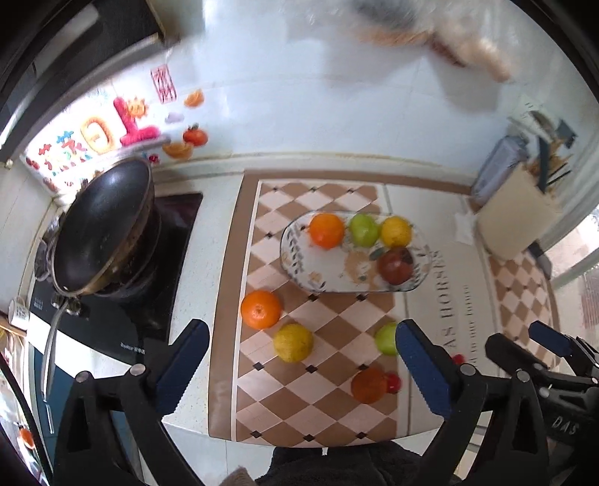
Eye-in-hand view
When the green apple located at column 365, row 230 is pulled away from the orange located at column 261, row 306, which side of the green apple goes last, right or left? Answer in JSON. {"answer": "left"}
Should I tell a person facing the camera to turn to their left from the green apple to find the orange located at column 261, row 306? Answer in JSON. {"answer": "no"}
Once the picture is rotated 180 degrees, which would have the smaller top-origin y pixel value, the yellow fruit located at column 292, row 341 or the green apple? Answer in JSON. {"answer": "the yellow fruit"}
